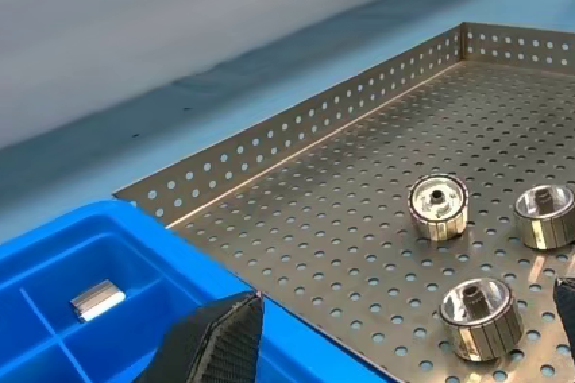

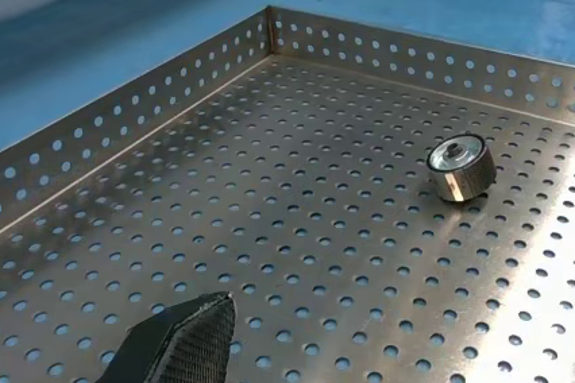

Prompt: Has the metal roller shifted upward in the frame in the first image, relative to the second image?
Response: No

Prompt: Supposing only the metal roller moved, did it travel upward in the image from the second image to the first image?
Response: No

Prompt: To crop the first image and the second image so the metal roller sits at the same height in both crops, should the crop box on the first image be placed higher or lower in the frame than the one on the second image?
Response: Lower

